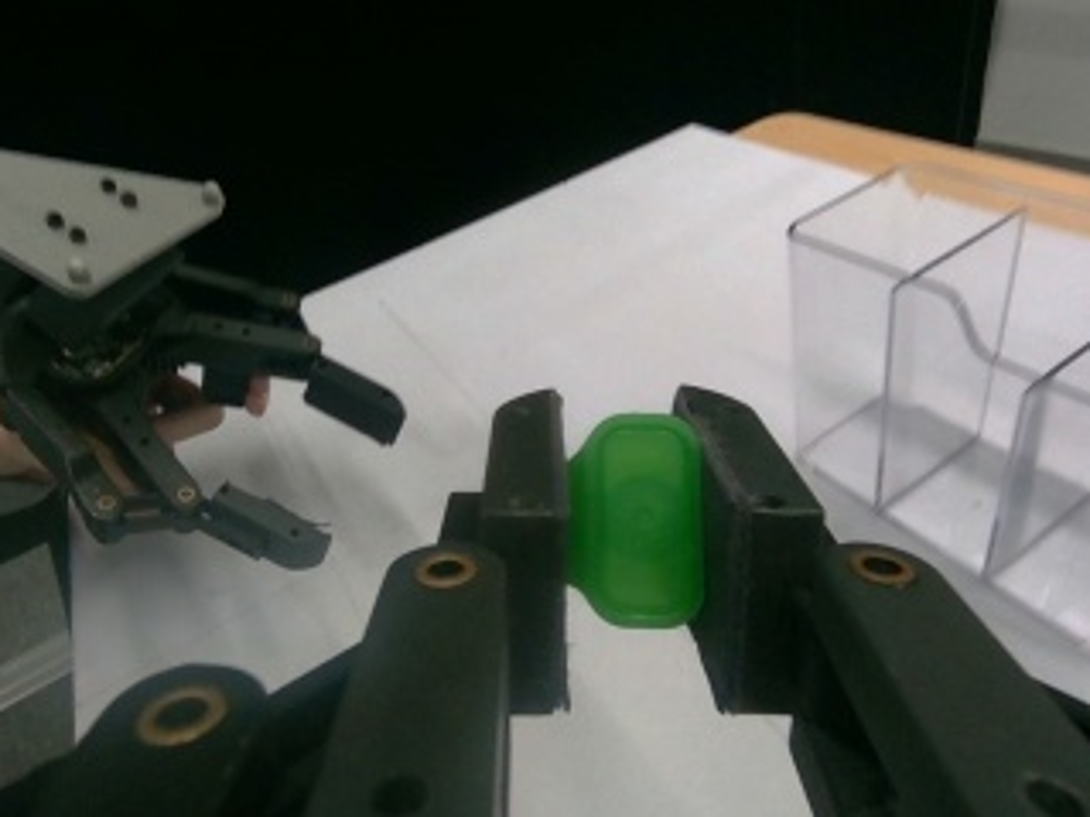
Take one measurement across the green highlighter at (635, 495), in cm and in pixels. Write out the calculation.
Actual size ≈ 2.5 cm
Edges: (635, 415), (635, 623)
Size in pixels = 623 - 415 = 208 px
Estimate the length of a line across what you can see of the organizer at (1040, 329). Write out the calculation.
Actual size ≈ 11.8 cm
Edges: (984, 578), (1070, 201)
Size in pixels = sqrt((1070 - 984)^2 + (578 - 201)^2) = 387 px
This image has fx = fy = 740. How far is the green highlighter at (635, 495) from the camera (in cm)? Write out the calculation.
Distance = focal length * actual size / size in pixels = 740 * 2.5 / 208 = 8.9 cm
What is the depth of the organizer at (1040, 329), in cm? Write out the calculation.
Distance = focal length * actual size / size in pixels = 740 * 11.8 / 387 = 22.6 cm
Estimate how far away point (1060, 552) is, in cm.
20.7
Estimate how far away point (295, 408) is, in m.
0.41
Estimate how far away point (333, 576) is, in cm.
30.7
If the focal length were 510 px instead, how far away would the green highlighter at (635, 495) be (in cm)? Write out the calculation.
Distance = focal length * actual size / size in pixels = 510 * 2.5 / 208 = 6.1 cm
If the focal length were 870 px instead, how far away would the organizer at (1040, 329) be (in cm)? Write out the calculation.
Distance = focal length * actual size / size in pixels = 870 * 11.8 / 387 = 26.5 cm
